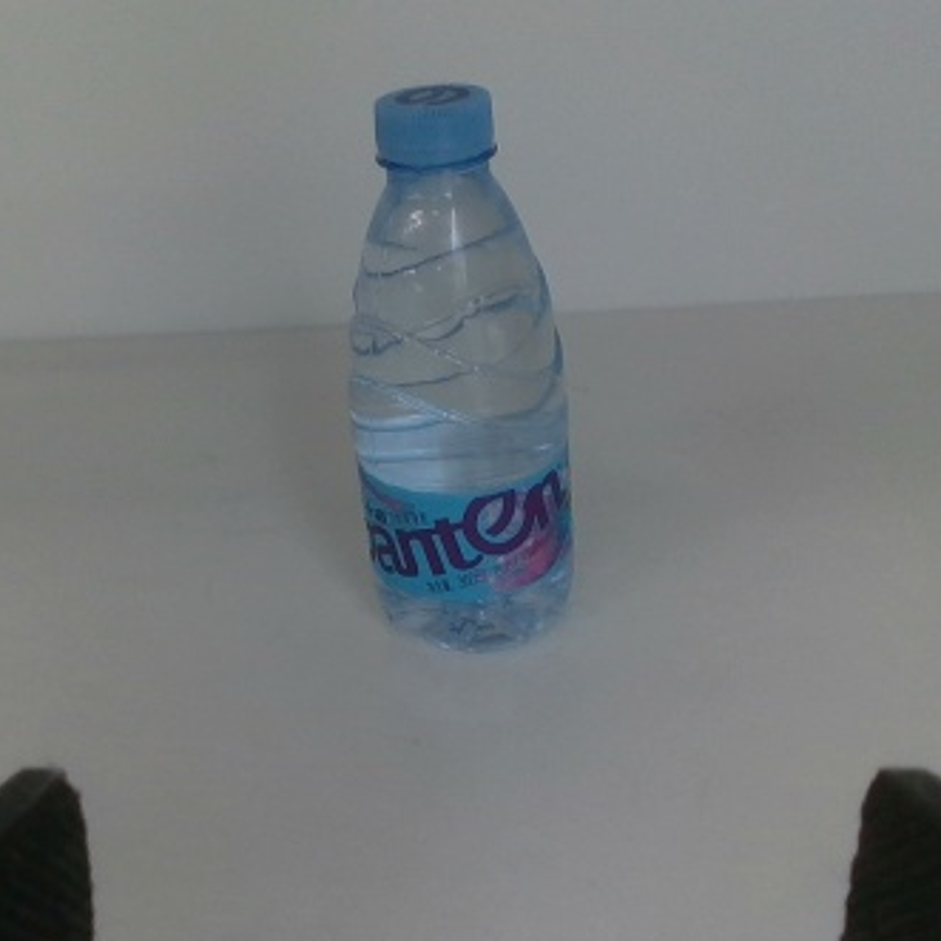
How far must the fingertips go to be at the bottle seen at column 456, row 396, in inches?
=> About 10 inches
